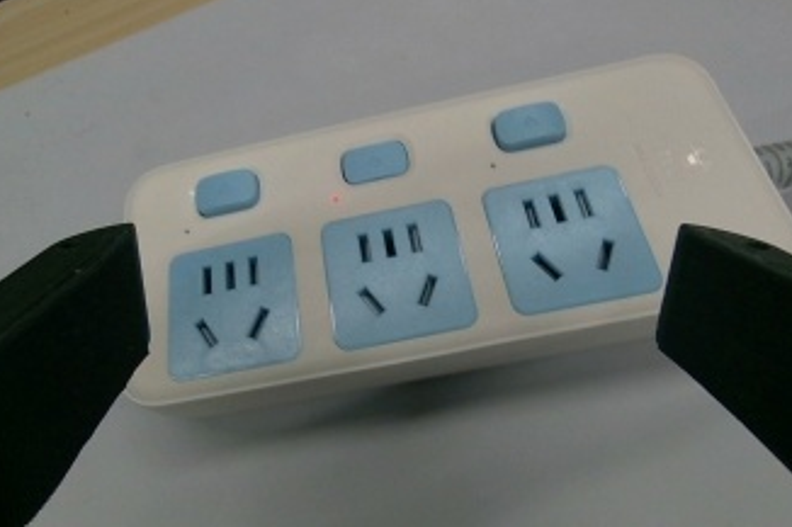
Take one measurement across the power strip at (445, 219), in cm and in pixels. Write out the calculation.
Real size ≈ 7.0 cm
Edge pixels: (422, 109), (476, 366)
Size in pixels = √((476 − 422)² + (366 − 109)²) = 263 px
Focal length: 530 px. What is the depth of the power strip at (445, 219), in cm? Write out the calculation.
Depth = focal length × real size ÷ size in pixels = 530 × 7.0 ÷ 263 = 14.1 cm
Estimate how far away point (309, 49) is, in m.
0.205
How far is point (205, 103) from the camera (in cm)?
20.3
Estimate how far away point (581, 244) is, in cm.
12.4
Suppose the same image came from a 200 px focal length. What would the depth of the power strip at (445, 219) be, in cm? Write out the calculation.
Depth = focal length × real size ÷ size in pixels = 200 × 7.0 ÷ 263 = 5.3 cm
